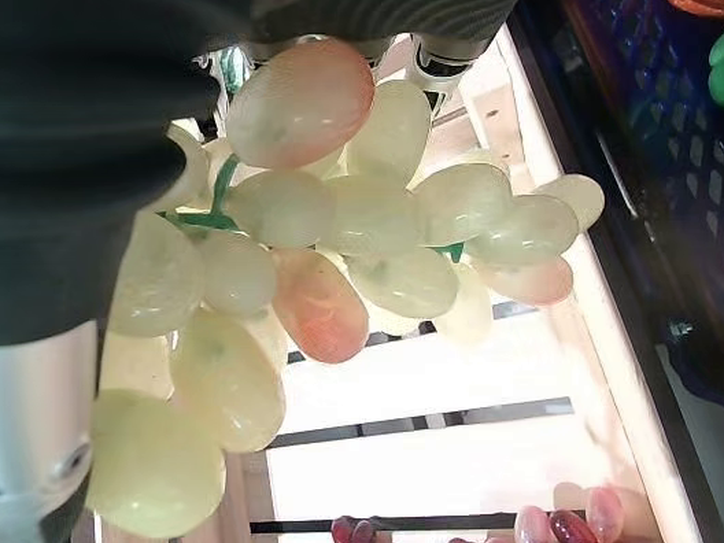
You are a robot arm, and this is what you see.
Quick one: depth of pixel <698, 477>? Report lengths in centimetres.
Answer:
I'd estimate 22.0 centimetres.
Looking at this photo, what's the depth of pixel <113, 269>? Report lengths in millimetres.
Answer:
Pixel <113, 269> sits about 58 millimetres away.
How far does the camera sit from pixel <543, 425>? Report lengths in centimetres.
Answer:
34.4 centimetres.
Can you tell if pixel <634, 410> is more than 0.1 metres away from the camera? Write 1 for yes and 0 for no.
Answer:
1
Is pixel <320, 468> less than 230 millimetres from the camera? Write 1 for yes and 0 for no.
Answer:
0
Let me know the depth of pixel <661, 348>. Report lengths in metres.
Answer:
Pixel <661, 348> sits about 0.237 metres away.
